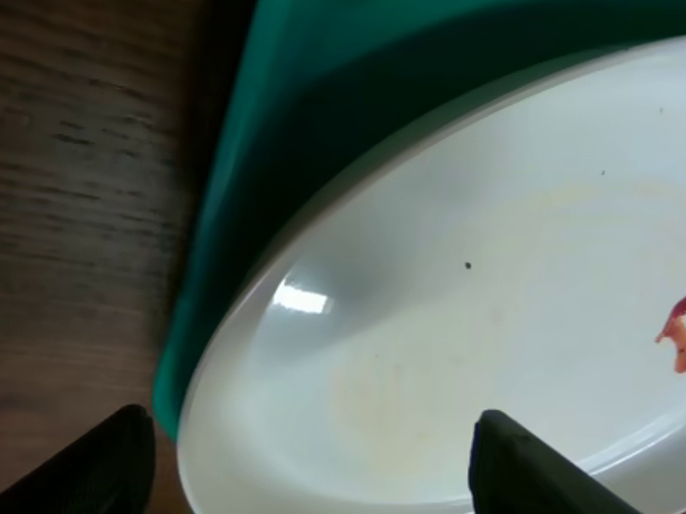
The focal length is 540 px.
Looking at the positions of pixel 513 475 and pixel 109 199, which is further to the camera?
pixel 109 199

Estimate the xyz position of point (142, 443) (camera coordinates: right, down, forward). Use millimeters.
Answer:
(-34, 32, 90)

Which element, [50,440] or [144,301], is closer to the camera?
[144,301]

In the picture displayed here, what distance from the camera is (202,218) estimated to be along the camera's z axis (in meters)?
0.111

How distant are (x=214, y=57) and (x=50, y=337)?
0.280 ft

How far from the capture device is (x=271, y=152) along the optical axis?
0.339ft

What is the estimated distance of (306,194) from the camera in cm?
11.1

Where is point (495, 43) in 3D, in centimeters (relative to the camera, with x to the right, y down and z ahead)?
(2.7, -3.9, 9.8)

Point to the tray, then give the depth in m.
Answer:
(276,95), 0.096 m

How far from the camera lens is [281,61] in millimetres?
92

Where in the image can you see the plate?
[528, 291]

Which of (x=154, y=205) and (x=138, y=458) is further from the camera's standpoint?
(x=154, y=205)

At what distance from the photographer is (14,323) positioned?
12.5 cm

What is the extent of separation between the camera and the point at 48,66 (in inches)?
3.40

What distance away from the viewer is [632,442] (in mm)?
185

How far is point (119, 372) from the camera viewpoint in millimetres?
145

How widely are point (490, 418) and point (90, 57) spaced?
3.55 inches

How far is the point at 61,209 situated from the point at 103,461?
2.20 inches

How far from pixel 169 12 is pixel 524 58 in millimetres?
64
